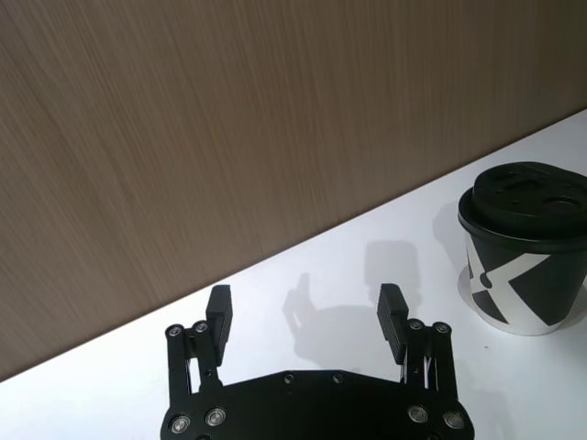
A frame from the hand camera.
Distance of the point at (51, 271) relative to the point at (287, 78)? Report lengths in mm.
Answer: Close to 292 mm.
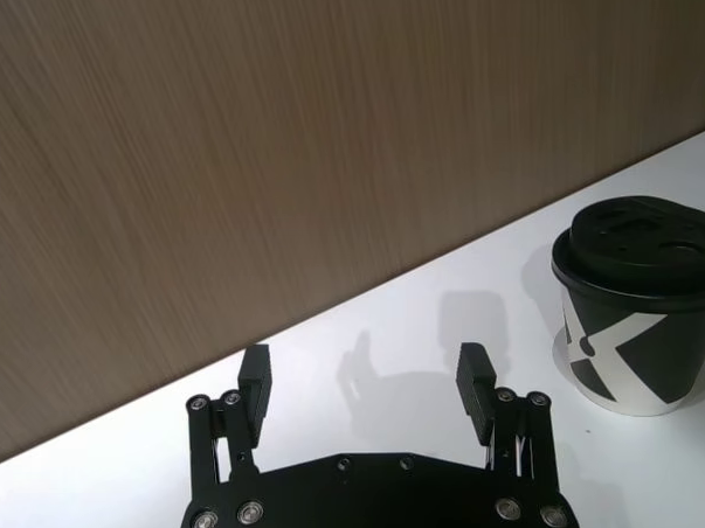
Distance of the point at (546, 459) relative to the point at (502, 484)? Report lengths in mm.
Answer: Close to 29 mm.
